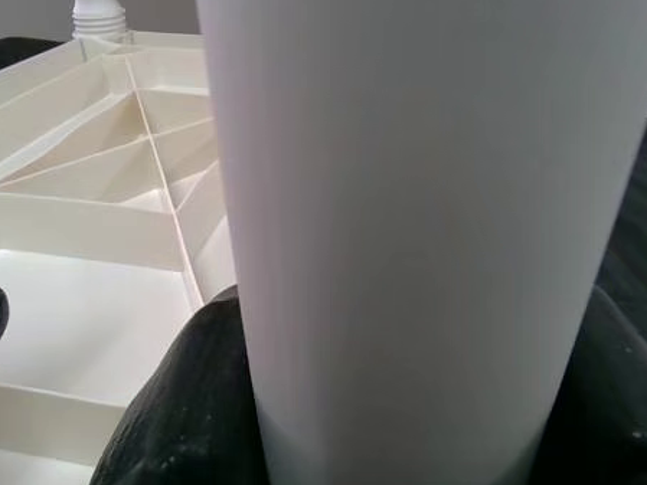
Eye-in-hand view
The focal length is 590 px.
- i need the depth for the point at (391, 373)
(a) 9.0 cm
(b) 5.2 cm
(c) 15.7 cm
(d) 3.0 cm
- b
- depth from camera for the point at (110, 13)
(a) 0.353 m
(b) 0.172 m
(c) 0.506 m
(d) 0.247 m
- c
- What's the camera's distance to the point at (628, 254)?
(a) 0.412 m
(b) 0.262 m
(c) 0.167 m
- b
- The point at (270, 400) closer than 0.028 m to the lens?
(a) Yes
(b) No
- b
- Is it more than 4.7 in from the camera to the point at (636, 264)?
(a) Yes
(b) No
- a
